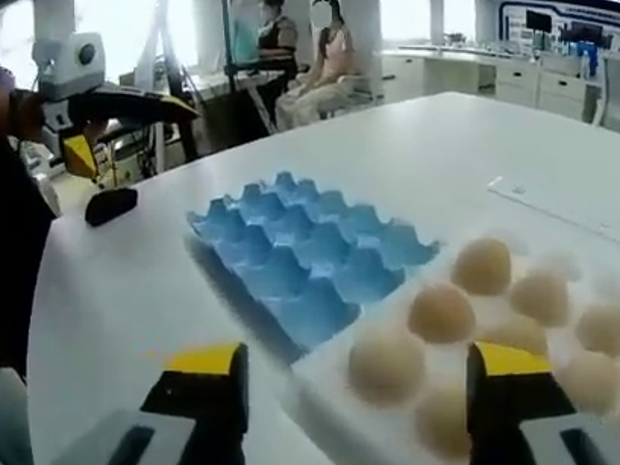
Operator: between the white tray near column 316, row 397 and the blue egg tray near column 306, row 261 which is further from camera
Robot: the blue egg tray
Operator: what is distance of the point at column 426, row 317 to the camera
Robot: 17.4 cm
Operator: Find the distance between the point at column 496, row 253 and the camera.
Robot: 18.6 cm
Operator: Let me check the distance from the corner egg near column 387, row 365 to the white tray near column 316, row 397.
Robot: 4.2 cm
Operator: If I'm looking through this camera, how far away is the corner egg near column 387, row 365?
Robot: 14.6 cm
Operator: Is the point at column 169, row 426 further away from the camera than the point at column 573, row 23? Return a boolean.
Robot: false
